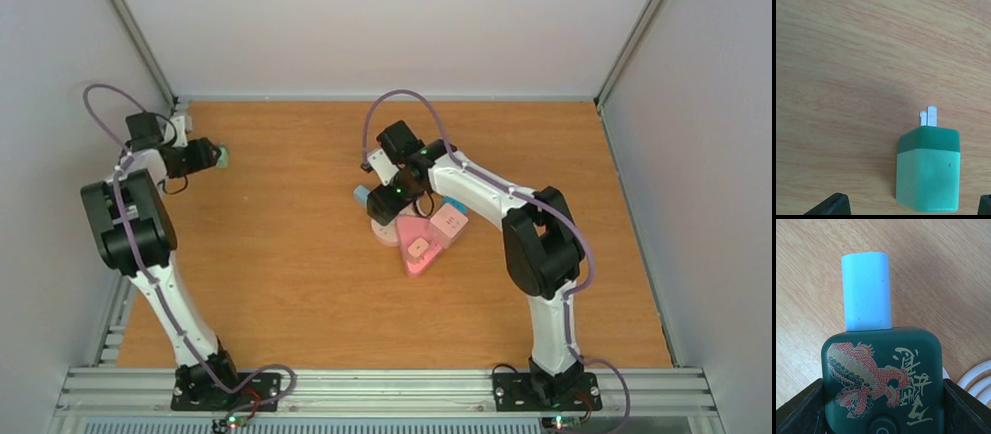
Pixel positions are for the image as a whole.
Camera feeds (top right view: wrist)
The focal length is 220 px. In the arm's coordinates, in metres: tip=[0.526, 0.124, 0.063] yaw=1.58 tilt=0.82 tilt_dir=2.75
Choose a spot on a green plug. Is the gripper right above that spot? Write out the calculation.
Green plug: pixel (929, 170)
Going straight down, the gripper lands at: (886, 200)
Gap right in the picture ≈ 0.011 m
Gap up in the picture ≈ 0.017 m
Picture right, in the arm's axes = (cos(yaw), sin(yaw)) = (cos(1.58), sin(1.58)) = (-0.009, 1.000)
Picture up, in the arm's axes = (-sin(yaw), cos(yaw)) = (-1.000, -0.009)
Move = gap right · picture right + gap up · picture up = 0.011 · (-0.009, 1.000) + 0.017 · (-1.000, -0.009) = (-0.017, 0.011) m
Goal = tip + move = (0.526, 0.124) + (-0.017, 0.011) = (0.509, 0.135) m
Distance to move = √((-0.017)² + 0.011²) = 0.02025 m
Lined up (within 0.02 m)? 0.02025 ≥ 0.02, so no
